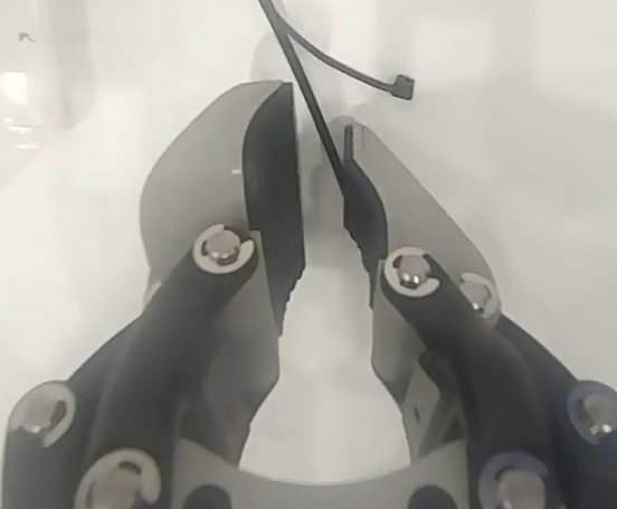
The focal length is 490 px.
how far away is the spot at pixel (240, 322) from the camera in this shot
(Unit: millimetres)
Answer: That's 86 millimetres.
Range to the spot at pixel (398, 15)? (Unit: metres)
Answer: Somewhere near 0.103 metres.
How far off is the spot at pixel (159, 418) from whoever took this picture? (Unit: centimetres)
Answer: Roughly 7.3 centimetres from the viewpoint.
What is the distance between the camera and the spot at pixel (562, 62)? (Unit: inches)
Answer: The camera is 4.1 inches from the spot at pixel (562, 62).
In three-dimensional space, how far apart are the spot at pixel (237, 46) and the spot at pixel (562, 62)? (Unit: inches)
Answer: I get 3.0 inches.
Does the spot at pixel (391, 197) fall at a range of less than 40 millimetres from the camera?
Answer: Nope.
